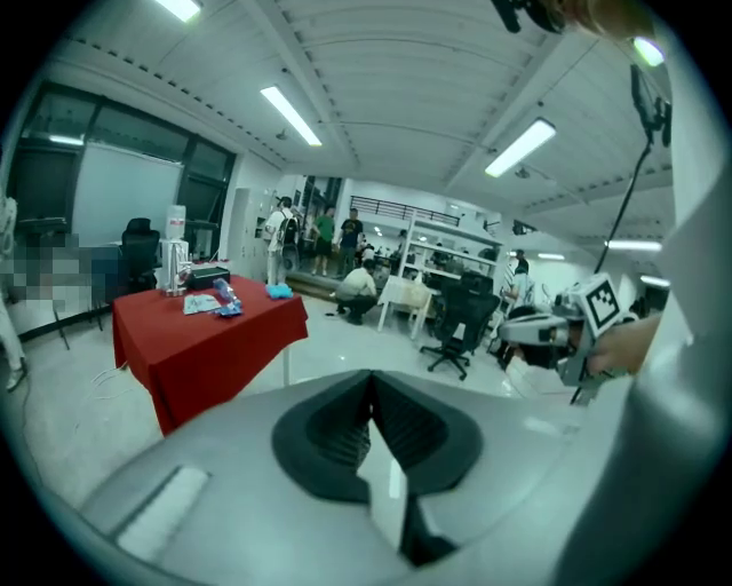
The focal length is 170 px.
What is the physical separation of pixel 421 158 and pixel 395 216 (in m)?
2.549

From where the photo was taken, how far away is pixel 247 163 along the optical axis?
2437 mm

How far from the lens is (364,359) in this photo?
5.750ft

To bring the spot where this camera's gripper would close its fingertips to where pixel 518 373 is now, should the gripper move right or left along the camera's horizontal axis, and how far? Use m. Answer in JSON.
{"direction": "right", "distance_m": 2.103}

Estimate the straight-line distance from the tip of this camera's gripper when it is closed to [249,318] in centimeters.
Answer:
68.2

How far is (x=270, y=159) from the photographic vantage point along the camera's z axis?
284.6 centimetres

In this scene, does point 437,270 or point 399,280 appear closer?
point 399,280

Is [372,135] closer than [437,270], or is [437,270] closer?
[372,135]

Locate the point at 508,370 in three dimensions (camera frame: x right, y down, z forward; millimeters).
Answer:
(1957, 1139, 1855)

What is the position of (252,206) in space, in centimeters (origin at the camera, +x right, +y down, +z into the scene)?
(-201.2, -143.4, 253.8)

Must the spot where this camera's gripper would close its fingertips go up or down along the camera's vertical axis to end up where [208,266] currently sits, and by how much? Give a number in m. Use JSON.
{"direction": "up", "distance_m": 0.421}

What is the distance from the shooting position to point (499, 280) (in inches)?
122.05

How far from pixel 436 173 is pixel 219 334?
12.878ft

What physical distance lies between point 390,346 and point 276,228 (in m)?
2.464

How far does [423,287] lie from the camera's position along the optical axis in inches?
93.30

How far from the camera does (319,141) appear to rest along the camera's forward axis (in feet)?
6.232

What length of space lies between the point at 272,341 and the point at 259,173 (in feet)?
12.292

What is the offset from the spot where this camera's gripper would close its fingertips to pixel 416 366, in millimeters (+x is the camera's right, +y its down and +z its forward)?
(551, 827, 1677)

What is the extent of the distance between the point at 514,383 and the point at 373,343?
73.73 inches

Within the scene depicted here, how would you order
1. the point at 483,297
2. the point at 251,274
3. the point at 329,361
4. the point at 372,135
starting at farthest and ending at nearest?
the point at 251,274
the point at 372,135
the point at 329,361
the point at 483,297

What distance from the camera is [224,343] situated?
479 millimetres

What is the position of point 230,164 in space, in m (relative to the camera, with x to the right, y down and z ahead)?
(-2.539, -2.312, 2.287)

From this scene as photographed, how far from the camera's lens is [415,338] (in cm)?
241.2

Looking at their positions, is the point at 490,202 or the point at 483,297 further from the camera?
the point at 490,202

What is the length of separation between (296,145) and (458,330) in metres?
3.927

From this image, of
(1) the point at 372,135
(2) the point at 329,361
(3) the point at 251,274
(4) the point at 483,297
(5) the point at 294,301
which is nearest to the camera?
(5) the point at 294,301

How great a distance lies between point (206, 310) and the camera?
1.776 ft
